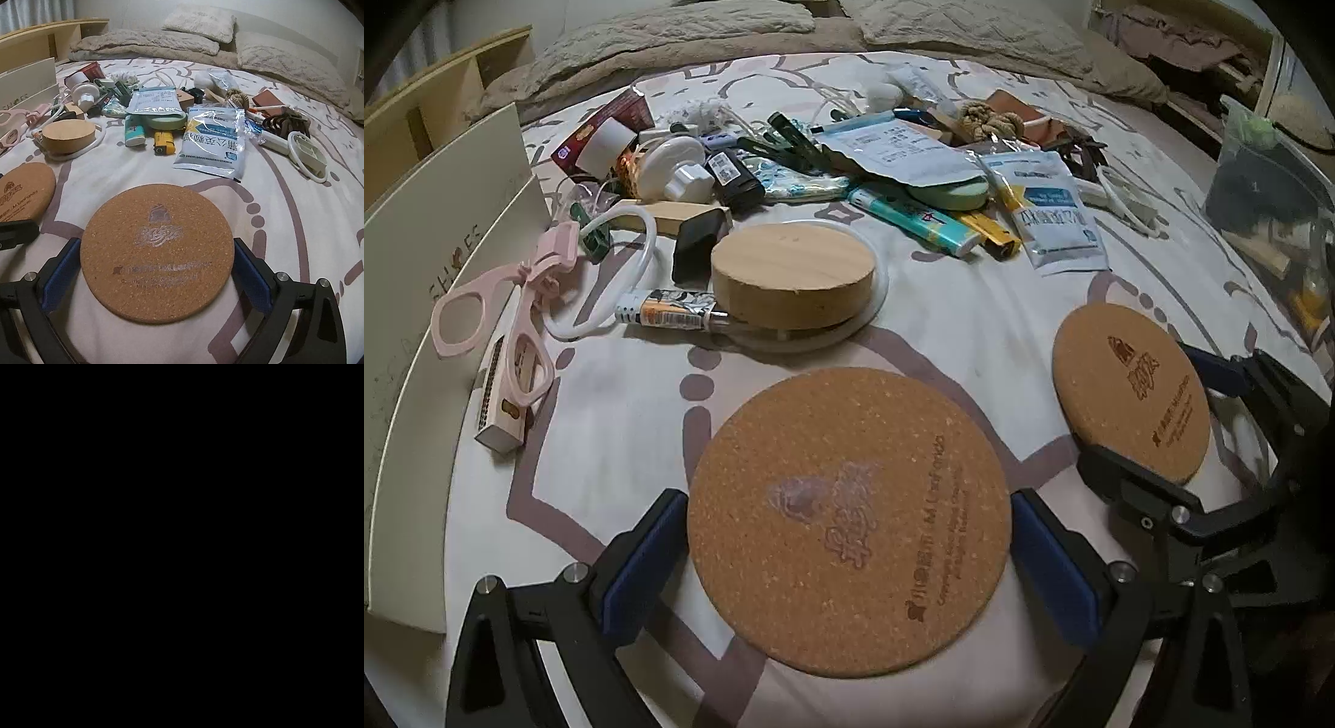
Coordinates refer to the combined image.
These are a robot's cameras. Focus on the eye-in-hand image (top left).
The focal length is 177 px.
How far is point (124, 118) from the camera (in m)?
0.23
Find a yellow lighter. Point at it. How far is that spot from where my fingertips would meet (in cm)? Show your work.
Where the fingertips would meet: at (158, 239), depth ≈ 12.9 cm
Yellow lighter: at (163, 142), depth ≈ 17.6 cm
Forward = object depth - fingertip depth = 17.6 - 12.9 = 4.7 cm
Right of the fingertips ≈ 0.7 cm
Down from the fingertips ≈ -8.6 cm
Distance = √(forward² + right² + down²) = √(4.7² + 0.7² + (-8.6)²) = 9.8 cm
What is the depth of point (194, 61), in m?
0.62
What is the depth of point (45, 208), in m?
0.12
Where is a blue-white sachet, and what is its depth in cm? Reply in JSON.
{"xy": [214, 142], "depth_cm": 16.4}
